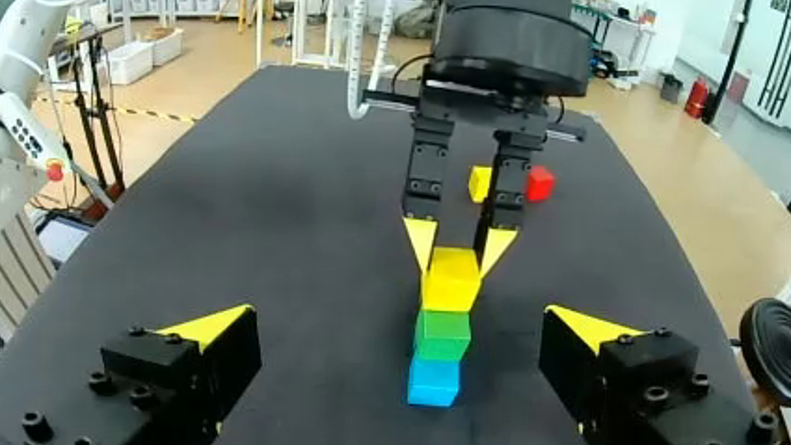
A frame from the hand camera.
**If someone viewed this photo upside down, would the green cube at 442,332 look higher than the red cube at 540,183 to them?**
yes

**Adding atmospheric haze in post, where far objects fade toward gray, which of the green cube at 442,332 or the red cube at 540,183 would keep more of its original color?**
the green cube

